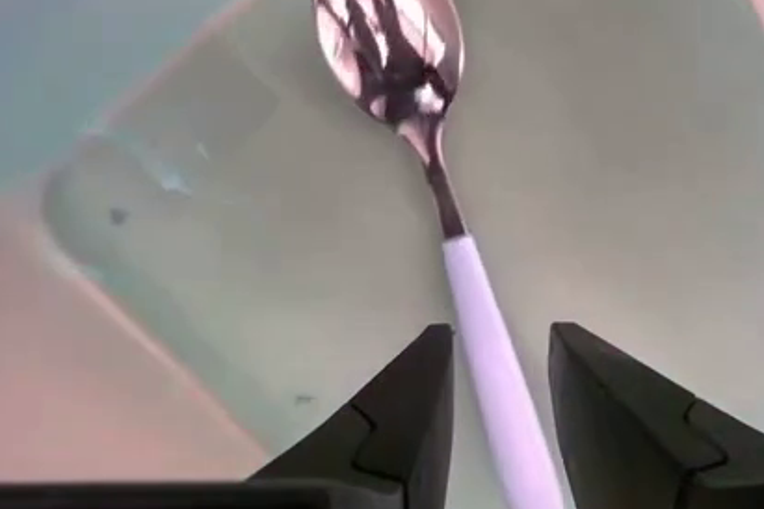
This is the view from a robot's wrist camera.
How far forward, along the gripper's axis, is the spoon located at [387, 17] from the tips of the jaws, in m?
0.033 m
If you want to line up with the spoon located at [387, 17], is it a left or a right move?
Left
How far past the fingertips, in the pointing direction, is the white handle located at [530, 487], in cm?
2.9 cm
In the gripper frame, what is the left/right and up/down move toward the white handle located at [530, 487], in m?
Right: 0.008 m; down: 0.055 m
